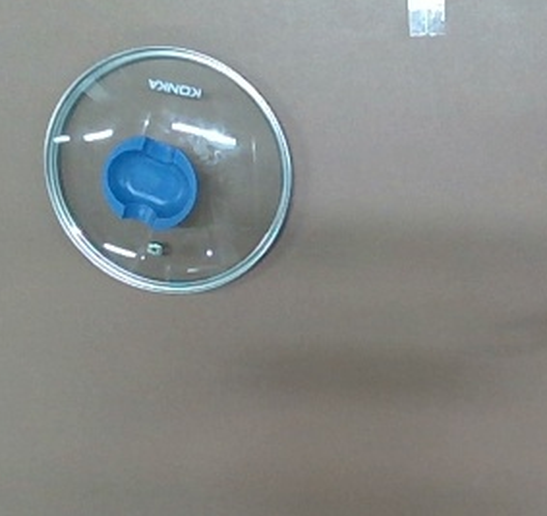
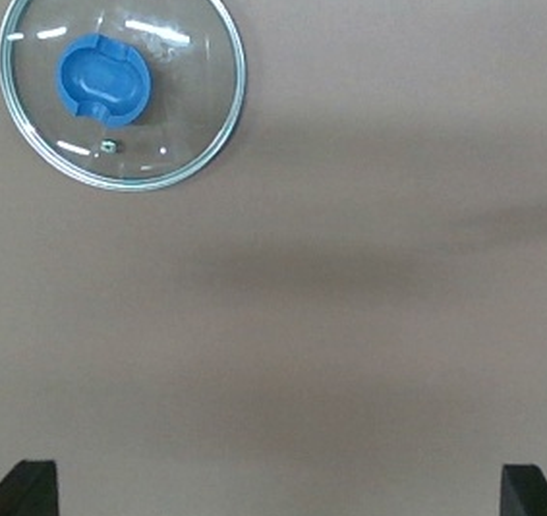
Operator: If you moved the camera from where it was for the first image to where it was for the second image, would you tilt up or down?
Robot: down
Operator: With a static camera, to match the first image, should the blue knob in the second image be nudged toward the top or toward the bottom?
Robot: toward the bottom
